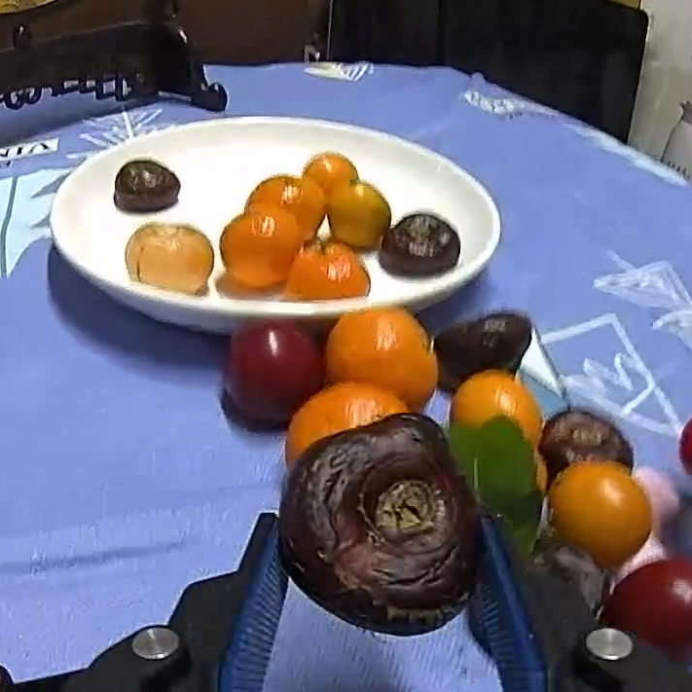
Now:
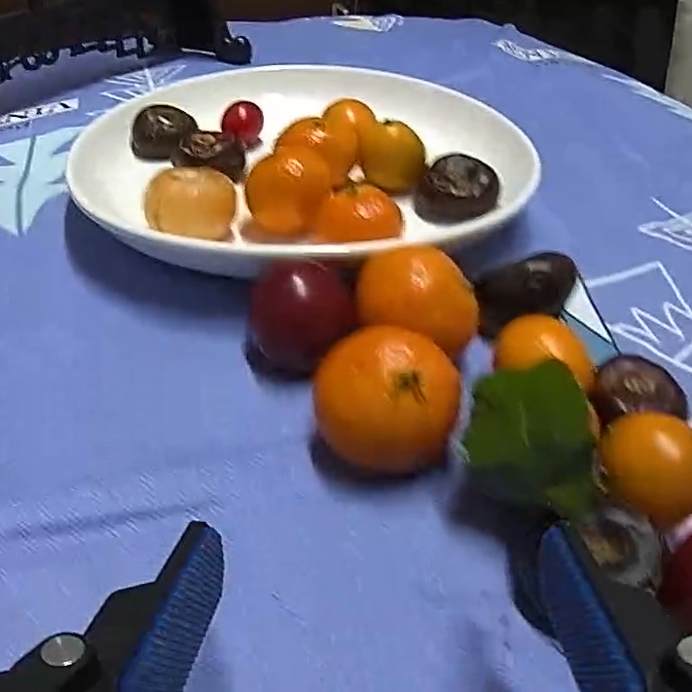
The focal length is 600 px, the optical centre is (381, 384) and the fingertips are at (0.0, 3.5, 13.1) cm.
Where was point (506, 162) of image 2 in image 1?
[467, 221]
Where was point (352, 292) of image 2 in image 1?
[322, 350]
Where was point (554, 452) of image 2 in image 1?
[505, 499]
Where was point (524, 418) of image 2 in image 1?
[476, 470]
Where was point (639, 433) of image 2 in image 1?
[585, 481]
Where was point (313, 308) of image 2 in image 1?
[286, 364]
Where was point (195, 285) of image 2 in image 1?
[173, 337]
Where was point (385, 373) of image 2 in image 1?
[353, 425]
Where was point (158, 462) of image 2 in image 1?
[141, 504]
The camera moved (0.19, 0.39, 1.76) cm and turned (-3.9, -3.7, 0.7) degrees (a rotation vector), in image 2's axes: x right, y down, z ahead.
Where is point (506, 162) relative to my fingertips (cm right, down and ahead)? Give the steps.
In image 1: (467, 221)
Lens distortion: too large to triangulate
Depth ≈ 31.9 cm
Right of the camera ≈ 7.1 cm
Down from the camera ≈ -12.6 cm
From the fingertips = (right, down, depth) − fingertips = (7.1, -12.6, 31.9) − (0.0, 3.5, 13.1) = (7.1, -16.1, 18.8) cm
Between the fingers? no
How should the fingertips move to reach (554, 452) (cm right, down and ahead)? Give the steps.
In image 1: (505, 499)
Lens distortion: small
With the camera's turn undone = (505, 499) rotated by (3.9, 3.7, -0.7) degrees = (546, 457)
Shift in x = 546 − 554 = -8 px, too small to triangulate
Depth ≈ 15.0 cm
Right of the camera ≈ 4.5 cm
Down from the camera ≈ 1.7 cm
From the fingertips = (right, down, depth) − fingertips = (4.5, 1.7, 15.0) − (0.0, 3.5, 13.1) = (4.5, -1.8, 1.9) cm
Between the fingers? no
